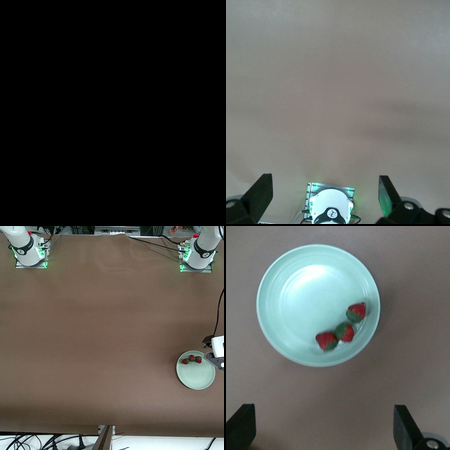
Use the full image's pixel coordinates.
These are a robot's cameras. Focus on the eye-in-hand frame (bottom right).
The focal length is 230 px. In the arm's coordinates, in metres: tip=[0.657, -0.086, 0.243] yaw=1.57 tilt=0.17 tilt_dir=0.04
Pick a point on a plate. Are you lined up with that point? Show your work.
Plate: pixel (290, 294)
Spot straight below the gripper: (332, 321)
Gap right in the picture ≈ -0.069 m
Gap up in the picture ≈ 0.048 m
Picture right, in the arm's axes = (cos(yaw), sin(yaw)) = (cos(1.57), sin(1.57)) = (0.001, 1.000)
Picture up, in the arm's axes = (-sin(yaw), cos(yaw)) = (-1.000, 0.001)
Move = gap right × picture right + gap up × picture up = -0.069 × (0.001, 1.000) + 0.048 × (-1.000, 0.001) = (-0.048, -0.069) m
Goal = tip + move = (0.657, -0.086) + (-0.048, -0.069) = (0.609, -0.155) m
Distance to move = √((-0.048)² + (-0.069)²) = 0.084 m
Lined up (within 0.02 m)? 0.084 ≥ 0.02, so no
